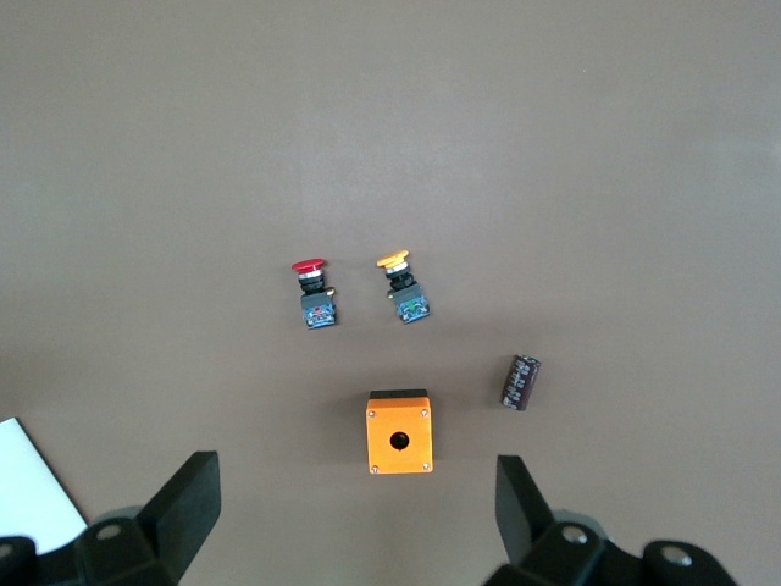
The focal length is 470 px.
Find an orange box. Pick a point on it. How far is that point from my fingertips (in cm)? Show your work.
Where the fingertips would meet: pixel (362, 466), depth ≈ 16.4 cm
Orange box: pixel (399, 446), depth ≈ 54.0 cm
Forward = object depth - fingertip depth = 54.0 - 16.4 = 37.6 cm
Right of the fingertips ≈ 1.8 cm
Down from the fingertips ≈ 11.4 cm
Total distance = √(forward² + right² + down²) = √(37.6² + 1.8² + 11.4²) = 39.3 cm
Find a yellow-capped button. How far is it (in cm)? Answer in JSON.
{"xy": [394, 259], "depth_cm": 53.7}
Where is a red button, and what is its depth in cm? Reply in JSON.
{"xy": [310, 265], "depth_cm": 54.0}
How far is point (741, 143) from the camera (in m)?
0.541
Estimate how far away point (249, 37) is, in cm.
53.5
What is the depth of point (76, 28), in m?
0.537
